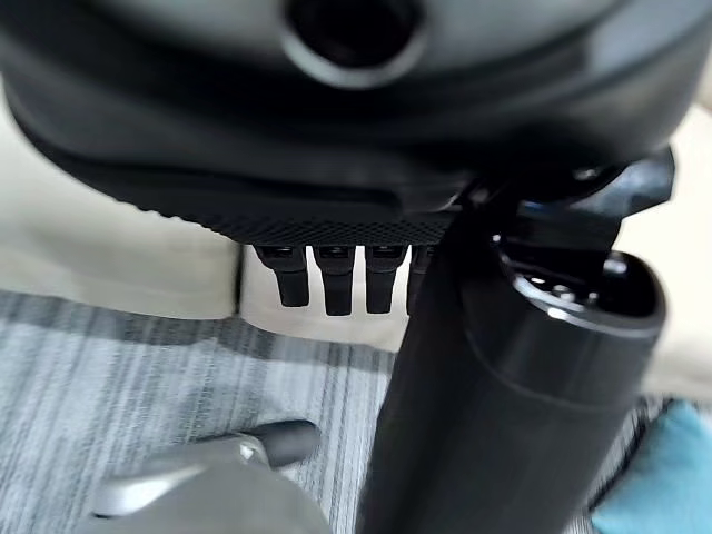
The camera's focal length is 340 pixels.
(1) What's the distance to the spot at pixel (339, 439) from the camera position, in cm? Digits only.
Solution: 61
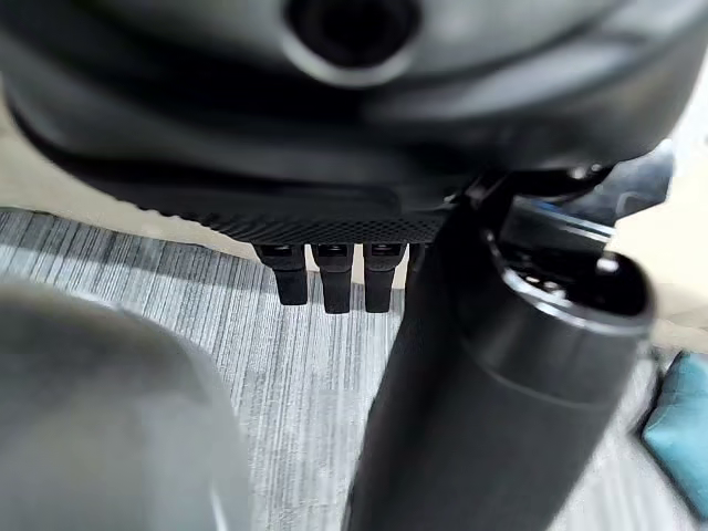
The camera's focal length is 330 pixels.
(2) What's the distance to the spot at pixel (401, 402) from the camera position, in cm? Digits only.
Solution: 7
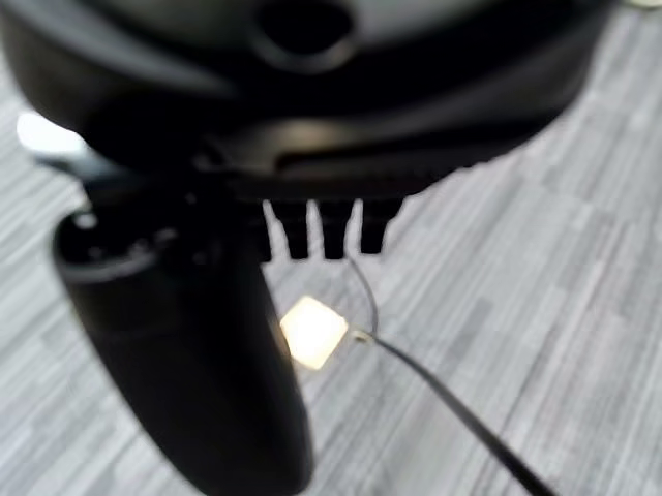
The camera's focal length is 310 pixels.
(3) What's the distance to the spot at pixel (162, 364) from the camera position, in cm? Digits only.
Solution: 7
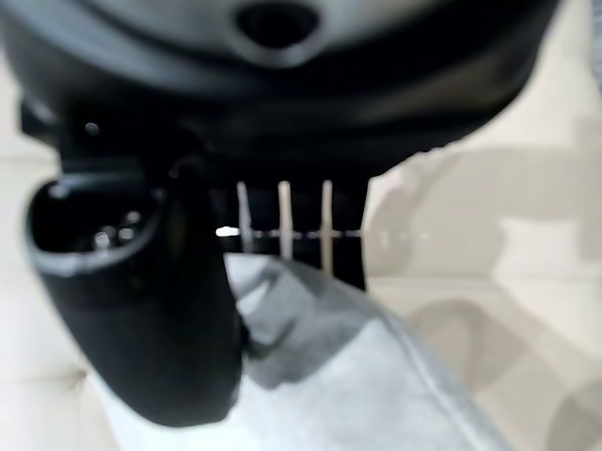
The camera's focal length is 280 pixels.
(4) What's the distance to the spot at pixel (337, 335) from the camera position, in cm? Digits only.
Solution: 11
